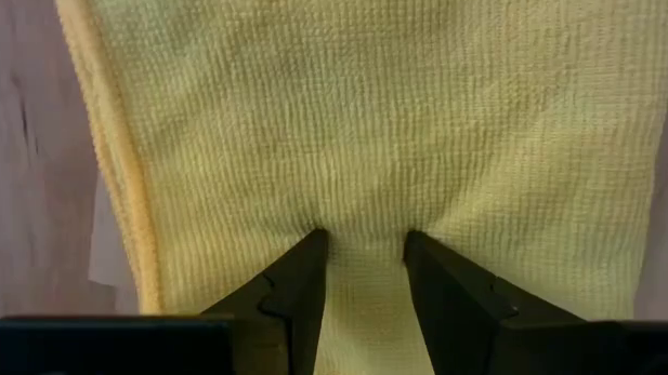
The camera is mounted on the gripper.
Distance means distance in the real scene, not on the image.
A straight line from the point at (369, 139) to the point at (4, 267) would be 0.112m long.
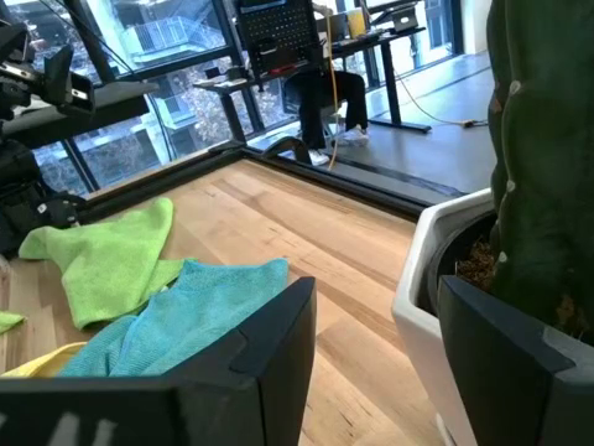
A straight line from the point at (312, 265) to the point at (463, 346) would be 0.338m long.
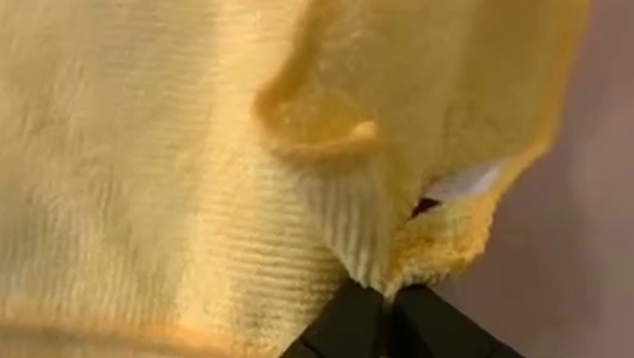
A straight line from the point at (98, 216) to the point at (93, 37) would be 0.038m long.
